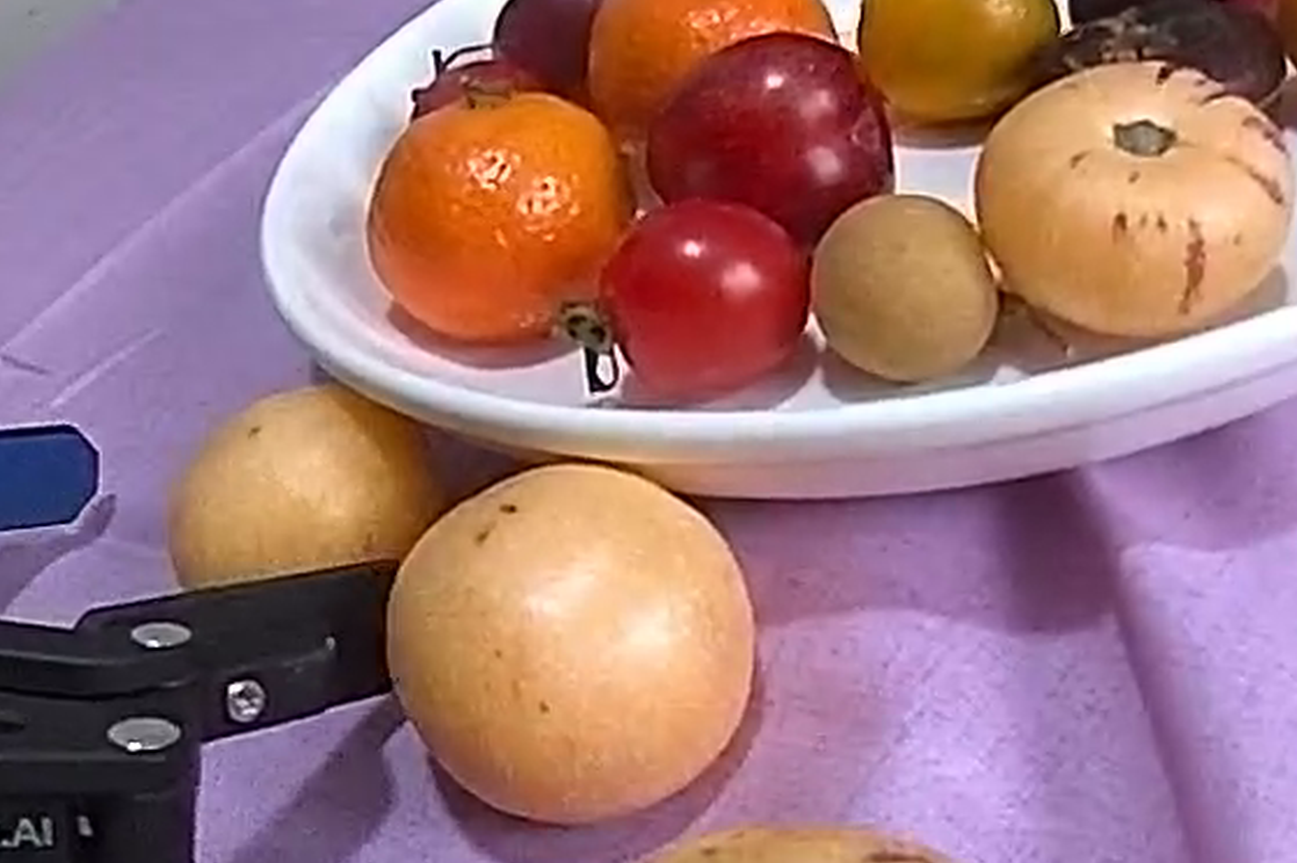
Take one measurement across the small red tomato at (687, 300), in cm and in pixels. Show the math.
Real size ≈ 3.2 cm
Edge pixels: (595, 300), (808, 300)
Apparent size = 808 - 595 = 213 px
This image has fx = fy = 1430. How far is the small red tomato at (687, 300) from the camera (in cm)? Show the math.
Distance = focal length · real size / apparent size = 1430 · 3.2 / 213 = 21.5 cm
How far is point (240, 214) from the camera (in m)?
0.345
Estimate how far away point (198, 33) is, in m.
0.495
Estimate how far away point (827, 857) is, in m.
0.108
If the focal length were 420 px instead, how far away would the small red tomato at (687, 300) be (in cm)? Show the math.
Distance = focal length · real size / apparent size = 420 · 3.2 / 213 = 6.3 cm
